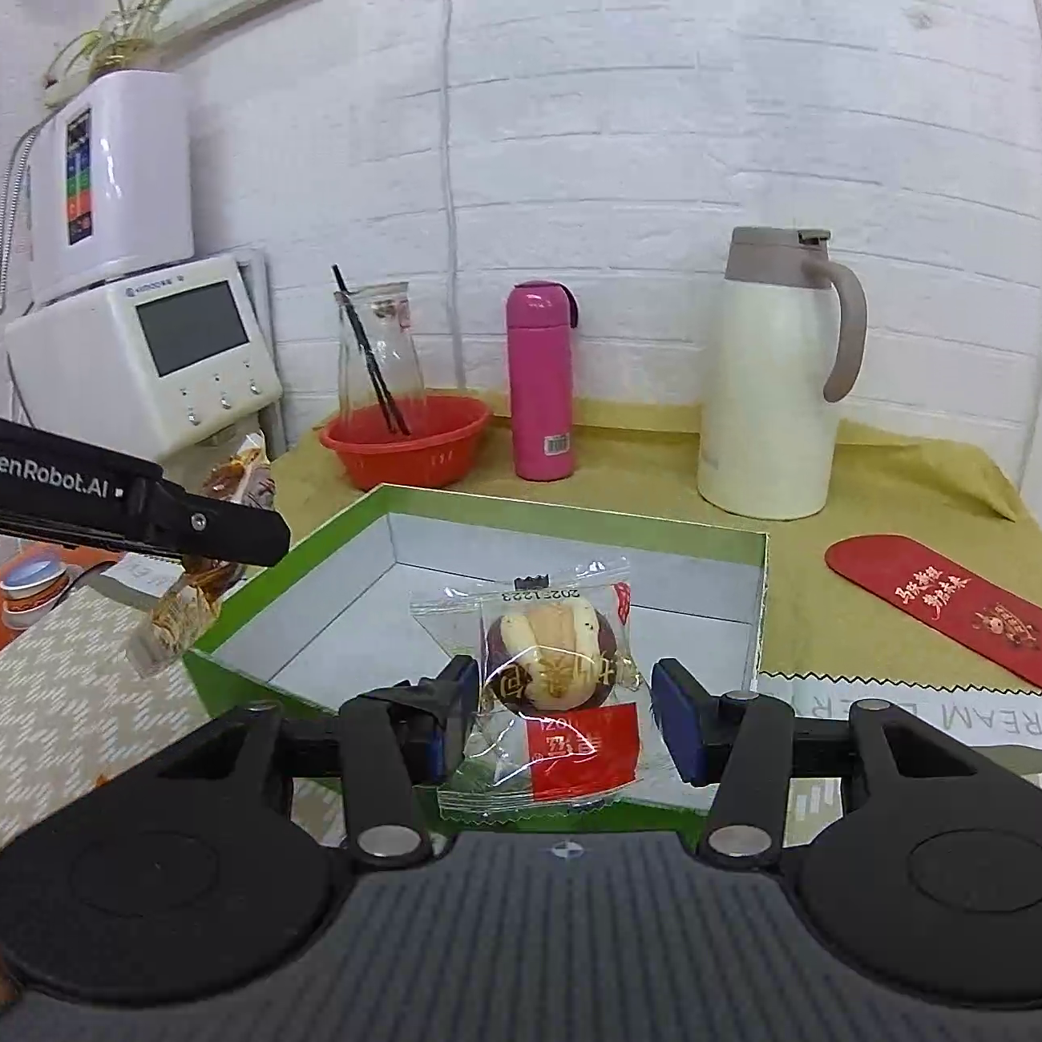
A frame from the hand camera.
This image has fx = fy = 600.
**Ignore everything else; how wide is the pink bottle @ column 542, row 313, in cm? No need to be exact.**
6 centimetres

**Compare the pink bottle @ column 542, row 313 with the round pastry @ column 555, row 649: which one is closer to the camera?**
The round pastry

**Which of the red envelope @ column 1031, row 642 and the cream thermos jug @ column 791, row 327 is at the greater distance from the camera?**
The cream thermos jug

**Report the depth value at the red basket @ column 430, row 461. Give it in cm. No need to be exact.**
57 centimetres

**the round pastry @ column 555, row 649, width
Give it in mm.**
30 millimetres

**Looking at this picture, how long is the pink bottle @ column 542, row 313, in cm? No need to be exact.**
20 centimetres

